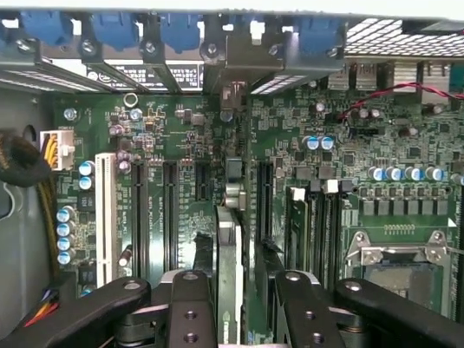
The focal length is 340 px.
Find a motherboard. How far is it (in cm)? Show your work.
Pixel: (344, 180)
Edges: (58, 224), (460, 202)
Apparent size = sqrt((460 - 58)**2 + (224 - 202)**2) = 403 px
Real size ~ 27.1 cm
Distance from the camera = focal length * real size / apparent size = 340 * 27.1 / 403 = 22.9 cm
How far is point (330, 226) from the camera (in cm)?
23.0
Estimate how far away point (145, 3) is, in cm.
7.1
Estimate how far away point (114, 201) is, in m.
0.217
